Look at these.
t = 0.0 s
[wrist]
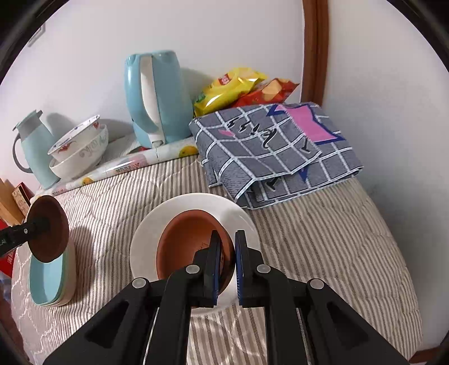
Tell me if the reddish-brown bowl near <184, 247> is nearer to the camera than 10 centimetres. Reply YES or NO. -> NO
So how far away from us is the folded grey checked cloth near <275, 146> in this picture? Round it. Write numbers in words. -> twenty-seven centimetres
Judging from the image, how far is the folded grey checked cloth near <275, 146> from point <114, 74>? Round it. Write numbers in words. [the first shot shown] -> forty-five centimetres
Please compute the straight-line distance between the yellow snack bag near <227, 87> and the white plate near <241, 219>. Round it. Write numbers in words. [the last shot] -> thirty-one centimetres
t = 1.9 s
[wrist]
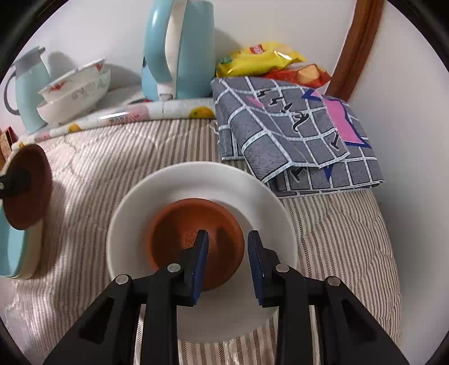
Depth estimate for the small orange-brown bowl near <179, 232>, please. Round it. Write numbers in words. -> thirteen centimetres
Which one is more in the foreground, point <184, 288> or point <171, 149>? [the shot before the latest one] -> point <184, 288>
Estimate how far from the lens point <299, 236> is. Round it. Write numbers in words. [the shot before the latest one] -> twenty centimetres
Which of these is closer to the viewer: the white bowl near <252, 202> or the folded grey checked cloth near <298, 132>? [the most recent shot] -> the white bowl
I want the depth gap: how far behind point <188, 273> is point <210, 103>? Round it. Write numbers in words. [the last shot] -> seventeen centimetres
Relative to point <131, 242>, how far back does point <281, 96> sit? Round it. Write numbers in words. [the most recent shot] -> eleven centimetres
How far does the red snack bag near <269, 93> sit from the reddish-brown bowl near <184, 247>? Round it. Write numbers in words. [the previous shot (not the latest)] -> thirty-one centimetres
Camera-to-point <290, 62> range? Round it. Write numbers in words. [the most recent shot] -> twenty-five centimetres
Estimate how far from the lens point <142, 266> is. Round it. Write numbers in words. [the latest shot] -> ten centimetres
